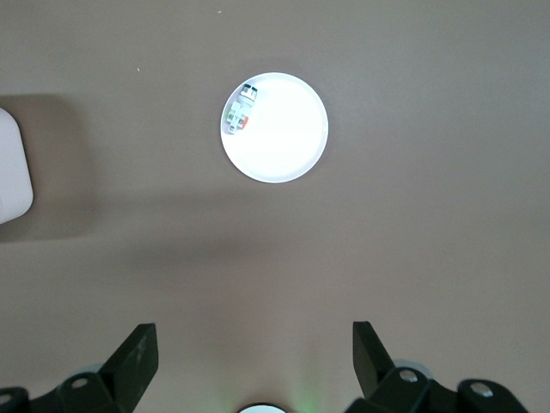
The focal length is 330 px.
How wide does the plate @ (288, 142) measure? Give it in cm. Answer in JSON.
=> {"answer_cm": 18.6}
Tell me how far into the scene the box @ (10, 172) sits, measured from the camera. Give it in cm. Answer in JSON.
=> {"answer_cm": 54.3}
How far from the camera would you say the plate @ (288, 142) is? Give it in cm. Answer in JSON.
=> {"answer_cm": 58.7}
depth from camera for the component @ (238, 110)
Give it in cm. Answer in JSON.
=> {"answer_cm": 54.3}
